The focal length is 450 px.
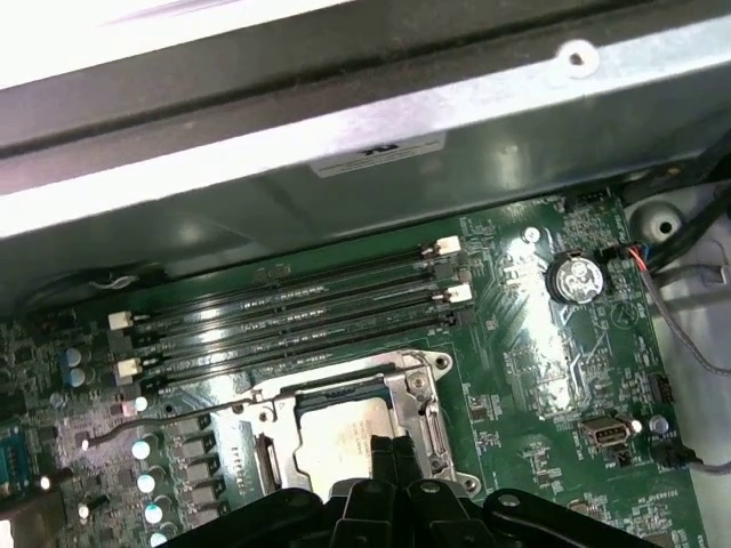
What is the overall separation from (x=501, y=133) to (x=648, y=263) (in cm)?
14.9

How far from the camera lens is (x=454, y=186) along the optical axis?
0.504ft

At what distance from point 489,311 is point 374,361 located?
56 millimetres

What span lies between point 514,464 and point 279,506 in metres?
0.134

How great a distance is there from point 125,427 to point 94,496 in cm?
3.5

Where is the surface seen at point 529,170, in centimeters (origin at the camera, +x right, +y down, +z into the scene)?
(5.7, -3.8, 15.6)

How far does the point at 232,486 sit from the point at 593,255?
0.636ft

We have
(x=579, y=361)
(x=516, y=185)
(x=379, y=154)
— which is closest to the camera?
(x=379, y=154)

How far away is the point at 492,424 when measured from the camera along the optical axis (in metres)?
0.201

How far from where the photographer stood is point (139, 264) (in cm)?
18.3

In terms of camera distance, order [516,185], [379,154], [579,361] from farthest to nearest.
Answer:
[579,361]
[516,185]
[379,154]

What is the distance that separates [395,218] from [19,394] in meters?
0.191

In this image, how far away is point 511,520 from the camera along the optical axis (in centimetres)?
10.0

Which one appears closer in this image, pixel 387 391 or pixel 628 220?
pixel 387 391

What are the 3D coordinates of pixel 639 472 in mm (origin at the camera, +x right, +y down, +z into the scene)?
(121, 86, 198)

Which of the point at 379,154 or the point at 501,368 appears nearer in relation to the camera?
the point at 379,154

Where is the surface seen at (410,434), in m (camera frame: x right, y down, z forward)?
(0.019, 0.067, 0.194)

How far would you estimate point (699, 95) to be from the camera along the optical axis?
0.107 m

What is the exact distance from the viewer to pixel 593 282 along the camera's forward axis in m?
0.196

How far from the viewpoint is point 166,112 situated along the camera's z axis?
0.187 feet

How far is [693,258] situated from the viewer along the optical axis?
0.716 feet

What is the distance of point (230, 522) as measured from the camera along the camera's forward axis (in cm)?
9.4

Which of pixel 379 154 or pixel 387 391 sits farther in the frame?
pixel 387 391
